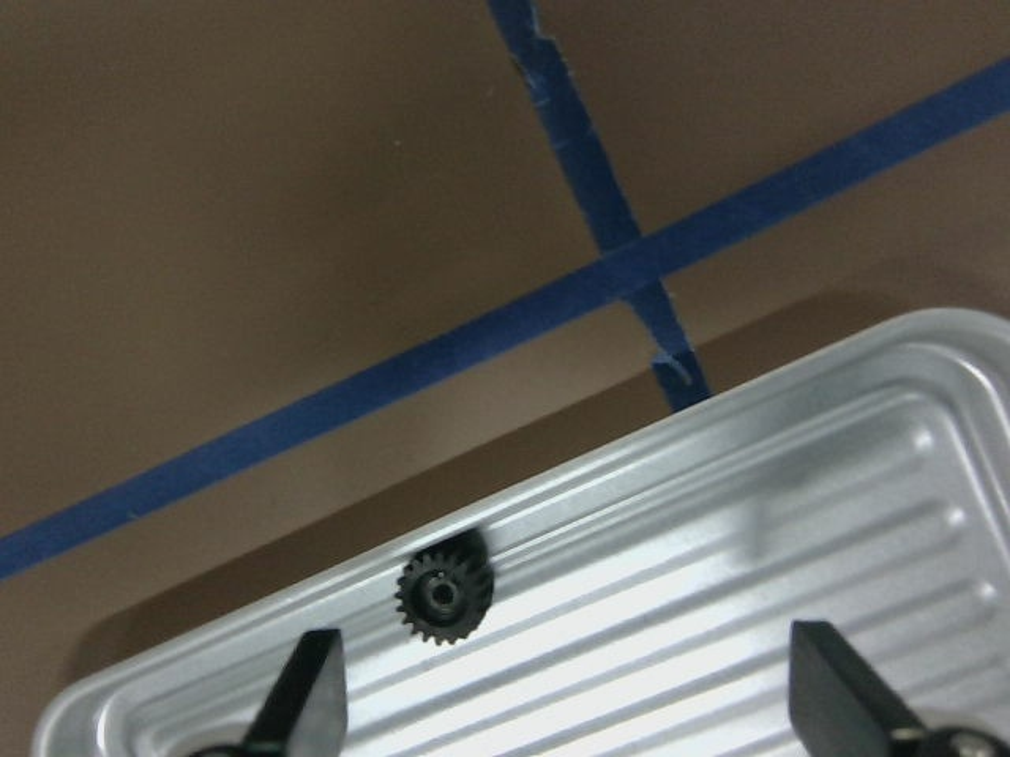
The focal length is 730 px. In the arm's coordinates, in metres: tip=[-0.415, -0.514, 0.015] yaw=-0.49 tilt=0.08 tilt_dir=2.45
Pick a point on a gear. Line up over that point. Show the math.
Gear: pixel (447, 587)
Where the gripper would land: (562, 612)
Gap right in the image ~ -0.026 m
Gap up in the image ~ 0.009 m
Image right, in the arm's axes = (cos(yaw), sin(yaw)) = (cos(-0.49), sin(-0.49)) = (0.882, -0.471)
Image up, in the arm's axes = (-sin(yaw), cos(yaw)) = (0.471, 0.882)
Move = gap right * image right + gap up * image up = -0.026 * (0.882, -0.471) + 0.009 * (0.471, 0.882) = (-0.019, 0.020) m
Target = tip + move = (-0.415, -0.514) + (-0.019, 0.020) = (-0.434, -0.494) m
Length of the move = sqrt((-0.019)**2 + 0.020**2) = 0.028 m
Lined up already (within 0.02 m)? 0.028 >= 0.02, so no
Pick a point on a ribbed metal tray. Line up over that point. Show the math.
Ribbed metal tray: pixel (832, 489)
Where the gripper would land: (562, 612)
Gap right in the image ~ 0.061 m
Gap up in the image ~ 0.030 m
Image right, in the arm's axes = (cos(yaw), sin(yaw)) = (cos(-0.49), sin(-0.49)) = (0.882, -0.471)
Image up, in the arm's axes = (-sin(yaw), cos(yaw)) = (0.471, 0.882)
Move = gap right * image right + gap up * image up = 0.061 * (0.882, -0.471) + 0.030 * (0.471, 0.882) = (0.068, -0.002) m
Target = tip + move = (-0.415, -0.514) + (0.068, -0.002) = (-0.347, -0.516) m
Length of the move = sqrt(0.068**2 + (-0.002)**2) = 0.068 m
Lined up already (within 0.02 m)? 0.068 >= 0.02, so no
